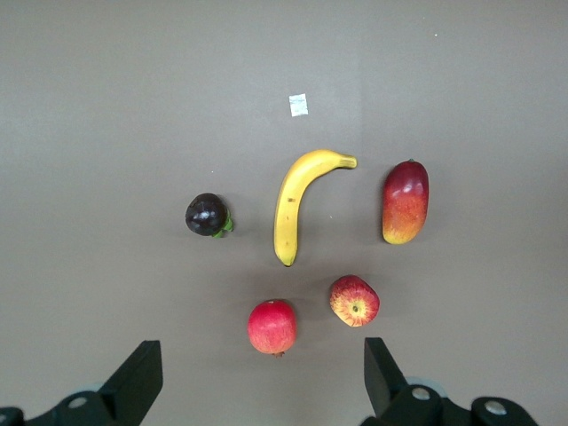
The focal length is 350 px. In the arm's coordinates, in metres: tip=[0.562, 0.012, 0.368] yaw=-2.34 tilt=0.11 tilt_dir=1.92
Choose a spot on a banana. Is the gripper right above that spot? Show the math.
Banana: at (316, 163)
Where the gripper would land: (290, 216)
Offset right in the picture ≈ 0.037 m
Offset up in the picture ≈ 0.074 m
Picture right, in the arm's axes = (cos(yaw), sin(yaw)) = (cos(-2.34), sin(-2.34)) = (-0.696, -0.718)
Picture up, in the arm's axes = (-sin(yaw), cos(yaw)) = (0.718, -0.696)
Move = offset right × picture right + offset up × picture up = 0.037 × (-0.696, -0.718) + 0.074 × (0.718, -0.696) = (0.027, -0.078) m
Goal = tip + move = (0.562, 0.012) + (0.027, -0.078) = (0.589, -0.066) m
Length of the move = √(0.027² + (-0.078)²) = 0.083 m
Lined up (within 0.02 m)? 0.083 ≥ 0.02, so no
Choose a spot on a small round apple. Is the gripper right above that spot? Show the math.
Small round apple: at (353, 301)
Where the gripper would land: (290, 216)
Offset right in the picture ≈ 0.087 m
Offset up in the picture ≈ -0.119 m
Picture right, in the arm's axes = (cos(yaw), sin(yaw)) = (cos(-2.34), sin(-2.34)) = (-0.696, -0.718)
Picture up, in the arm's axes = (-sin(yaw), cos(yaw)) = (0.718, -0.696)
Move = offset right × picture right + offset up × picture up = 0.087 × (-0.696, -0.718) + (-0.119) × (0.718, -0.696) = (-0.146, 0.020) m
Goal = tip + move = (0.562, 0.012) + (-0.146, 0.020) = (0.416, 0.032) m
Length of the move = √((-0.146)² + 0.020²) = 0.147 m
Lined up (within 0.02 m)? 0.147 ≥ 0.02, so no
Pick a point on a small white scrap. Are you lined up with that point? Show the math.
Small white scrap: at (298, 106)
Where the gripper would land: (290, 216)
Offset right in the picture ≈ 0.013 m
Offset up in the picture ≈ 0.157 m
Picture right, in the arm's axes = (cos(yaw), sin(yaw)) = (cos(-2.34), sin(-2.34)) = (-0.696, -0.718)
Picture up, in the arm's axes = (-sin(yaw), cos(yaw)) = (0.718, -0.696)
Move = offset right × picture right + offset up × picture up = 0.013 × (-0.696, -0.718) + 0.157 × (0.718, -0.696) = (0.104, -0.119) m
Goal = tip + move = (0.562, 0.012) + (0.104, -0.119) = (0.666, -0.107) m
Length of the move = √(0.104² + (-0.119)²) = 0.158 m
Lined up (within 0.02 m)? 0.158 ≥ 0.02, so no
